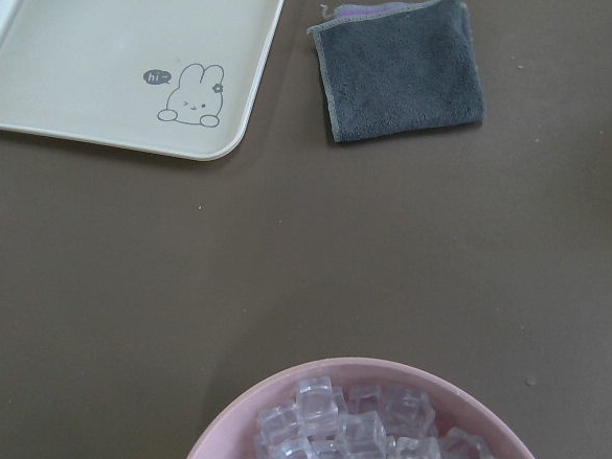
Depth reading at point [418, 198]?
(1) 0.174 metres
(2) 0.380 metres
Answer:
2
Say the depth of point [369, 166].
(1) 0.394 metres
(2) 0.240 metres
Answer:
1
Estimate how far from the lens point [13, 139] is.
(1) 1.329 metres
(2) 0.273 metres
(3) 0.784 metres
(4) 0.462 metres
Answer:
4
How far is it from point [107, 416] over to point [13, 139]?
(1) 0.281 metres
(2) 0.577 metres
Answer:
1
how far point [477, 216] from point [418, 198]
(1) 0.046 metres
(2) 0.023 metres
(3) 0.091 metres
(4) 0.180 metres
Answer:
1
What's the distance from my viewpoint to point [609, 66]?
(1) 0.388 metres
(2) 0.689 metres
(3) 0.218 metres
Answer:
1
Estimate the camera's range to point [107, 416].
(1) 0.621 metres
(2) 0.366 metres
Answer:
2
